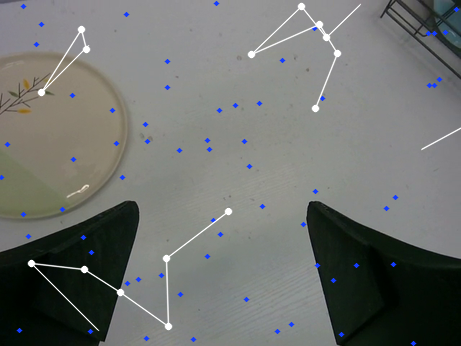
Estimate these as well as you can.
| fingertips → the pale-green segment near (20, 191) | 0.291 meters. |
